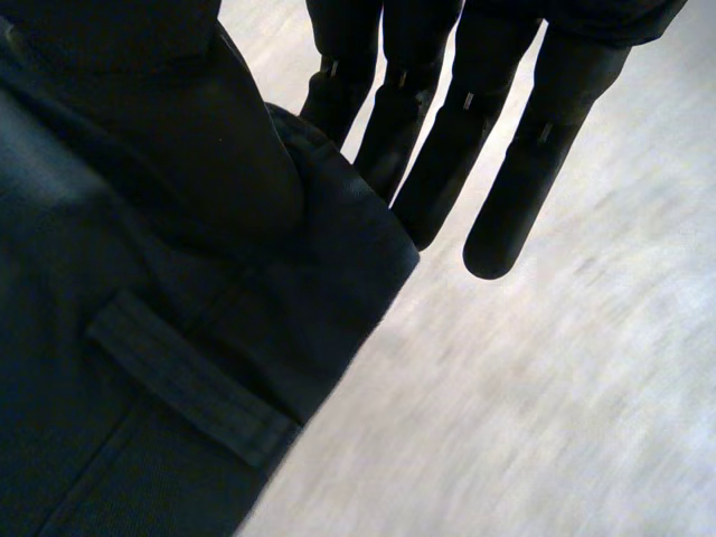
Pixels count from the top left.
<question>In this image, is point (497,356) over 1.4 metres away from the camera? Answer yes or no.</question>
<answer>No</answer>
